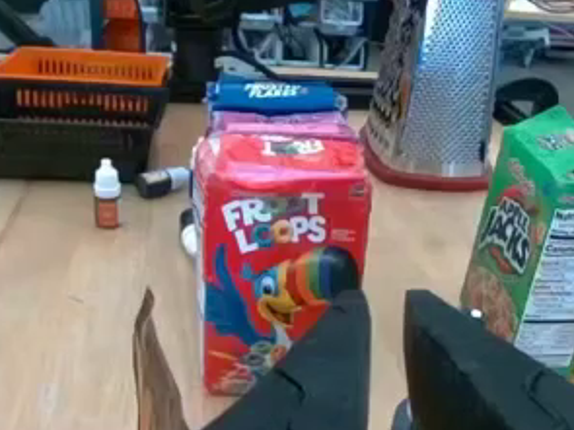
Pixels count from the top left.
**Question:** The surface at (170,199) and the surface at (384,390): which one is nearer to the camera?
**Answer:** surface at (384,390)

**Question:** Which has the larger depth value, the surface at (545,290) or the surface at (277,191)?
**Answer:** surface at (545,290)

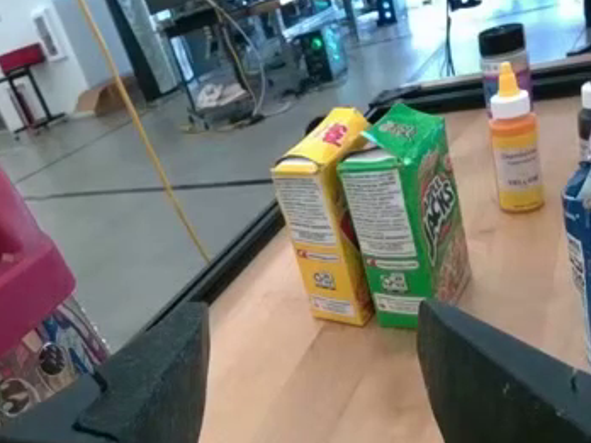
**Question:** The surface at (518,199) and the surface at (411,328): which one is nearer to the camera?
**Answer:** surface at (411,328)

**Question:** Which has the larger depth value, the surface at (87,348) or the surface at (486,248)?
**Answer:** surface at (486,248)

